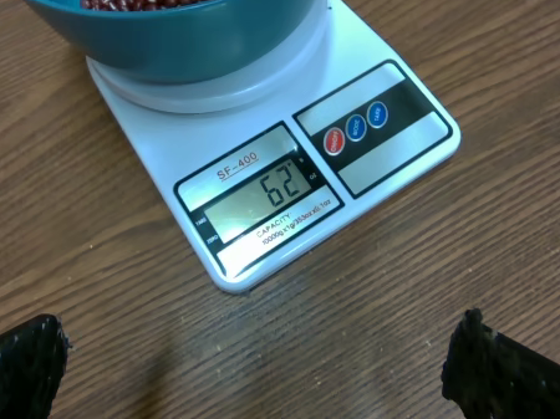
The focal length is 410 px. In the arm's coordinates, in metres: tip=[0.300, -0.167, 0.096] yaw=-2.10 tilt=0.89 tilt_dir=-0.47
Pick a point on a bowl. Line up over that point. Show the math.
Bowl: at (182, 45)
Spot straight below the gripper: (274, 360)
Gap right in the image ≈ -0.033 m
Gap up in the image ≈ 0.112 m
Image right, in the arm's axes = (cos(yaw), sin(yaw)) = (cos(-2.10), sin(-2.10)) = (-0.505, -0.863)
Image up, in the arm's axes = (-sin(yaw), cos(yaw)) = (0.863, -0.505)
Move = gap right × image right + gap up × image up = -0.033 × (-0.505, -0.863) + 0.112 × (0.863, -0.505) = (0.113, -0.028) m
New position = tip + move = (0.300, -0.167) + (0.113, -0.028) = (0.413, -0.195) m
Distance to move = √(0.113² + (-0.028)²) = 0.116 m
Lined up already (within 0.02 m)? 0.116 ≥ 0.02, so no
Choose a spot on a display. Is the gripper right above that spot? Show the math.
Display: at (279, 187)
Spot straight below the gripper: (274, 360)
Gap right in the image ≈ 0.003 m
Gap up in the image ≈ 0.080 m
Image right, in the arm's axes = (cos(yaw), sin(yaw)) = (cos(-2.10), sin(-2.10)) = (-0.505, -0.863)
Image up, in the arm's axes = (-sin(yaw), cos(yaw)) = (0.863, -0.505)
Move = gap right × image right + gap up × image up = 0.003 × (-0.505, -0.863) + 0.080 × (0.863, -0.505) = (0.068, -0.043) m
New position = tip + move = (0.300, -0.167) + (0.068, -0.043) = (0.368, -0.210) m
Distance to move = √(0.068² + (-0.043)²) = 0.080 m
Lined up (within 0.02 m)? 0.080 ≥ 0.02, so no
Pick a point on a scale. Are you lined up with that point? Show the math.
Scale: at (281, 144)
Spot straight below the gripper: (274, 360)
Gap right in the image ≈ 0.005 m
Gap up in the image ≈ 0.103 m
Image right, in the arm's axes = (cos(yaw), sin(yaw)) = (cos(-2.10), sin(-2.10)) = (-0.505, -0.863)
Image up, in the arm's axes = (-sin(yaw), cos(yaw)) = (0.863, -0.505)
Move = gap right × image right + gap up × image up = 0.005 × (-0.505, -0.863) + 0.103 × (0.863, -0.505) = (0.086, -0.056) m
New position = tip + move = (0.300, -0.167) + (0.086, -0.056) = (0.386, -0.223) m
Distance to move = √(0.086² + (-0.056)²) = 0.103 m
Lined up (within 0.02 m)? 0.103 ≥ 0.02, so no
